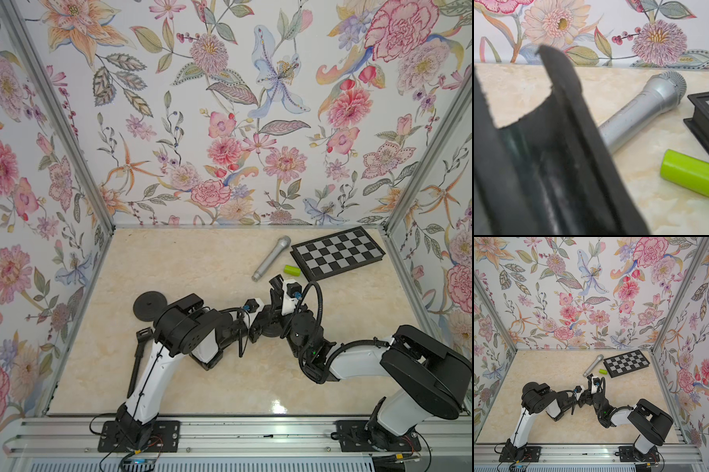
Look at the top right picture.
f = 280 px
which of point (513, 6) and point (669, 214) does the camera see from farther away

point (513, 6)

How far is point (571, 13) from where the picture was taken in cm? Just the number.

50.5

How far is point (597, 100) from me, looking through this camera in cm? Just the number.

44.3

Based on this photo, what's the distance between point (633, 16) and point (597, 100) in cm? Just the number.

16.4

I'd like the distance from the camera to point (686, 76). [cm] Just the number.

49.0

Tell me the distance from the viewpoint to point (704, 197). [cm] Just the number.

31.4

